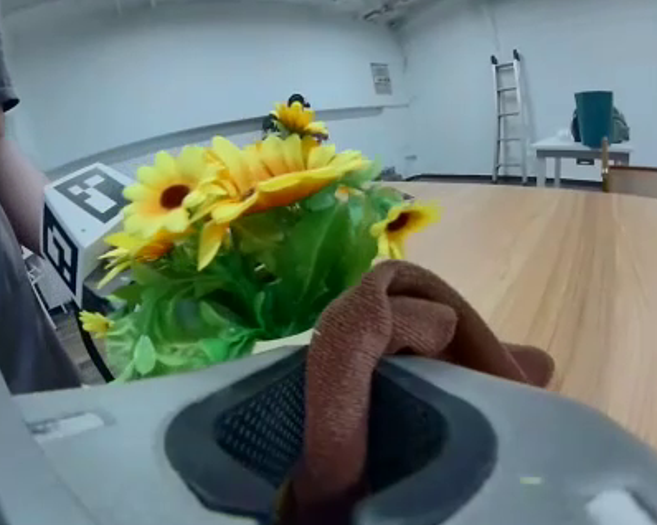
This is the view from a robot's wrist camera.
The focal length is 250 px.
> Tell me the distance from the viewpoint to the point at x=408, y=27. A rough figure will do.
Around 317 centimeters
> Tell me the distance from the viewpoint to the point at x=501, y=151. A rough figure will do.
Around 316 centimeters
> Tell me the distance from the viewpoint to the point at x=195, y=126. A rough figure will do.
Around 240 centimeters
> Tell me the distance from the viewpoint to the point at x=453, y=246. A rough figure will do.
Around 35 centimeters
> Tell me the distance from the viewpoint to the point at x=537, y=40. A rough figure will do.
Around 189 centimeters
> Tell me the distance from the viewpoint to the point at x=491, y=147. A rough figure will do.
Around 324 centimeters
